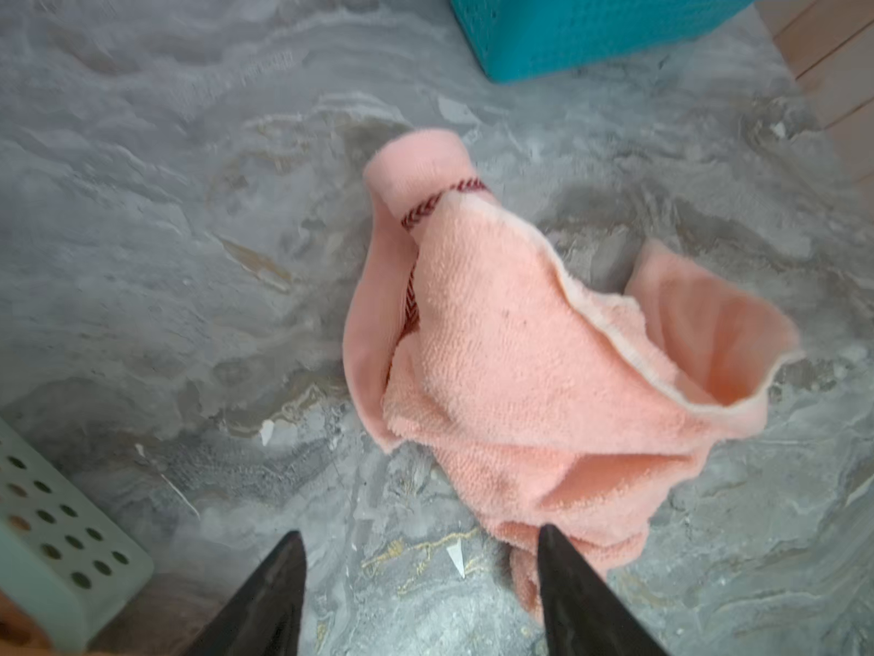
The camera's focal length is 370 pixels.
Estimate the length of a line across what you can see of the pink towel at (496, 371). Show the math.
Actual size ~ 20.8 cm
Endpoints: (355, 293), (687, 478)
Apparent size = sqrt((687 - 355)**2 + (478 - 293)**2) = 380 px
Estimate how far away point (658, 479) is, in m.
0.191
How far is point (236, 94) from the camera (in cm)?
24.4
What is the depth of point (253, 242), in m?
0.228
